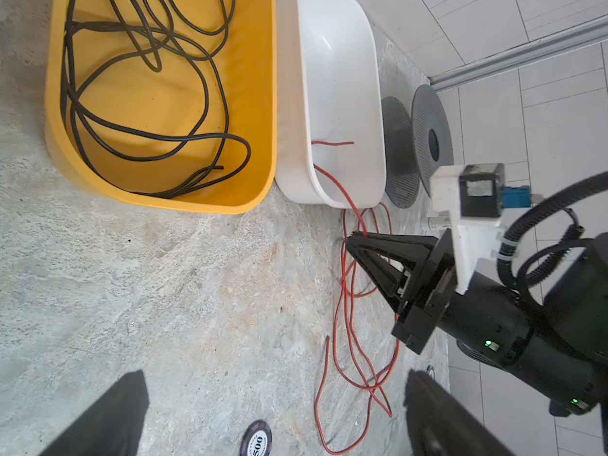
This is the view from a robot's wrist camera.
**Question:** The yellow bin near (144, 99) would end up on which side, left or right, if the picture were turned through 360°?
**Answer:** left

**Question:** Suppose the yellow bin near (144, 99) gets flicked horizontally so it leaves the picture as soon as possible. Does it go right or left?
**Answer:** left

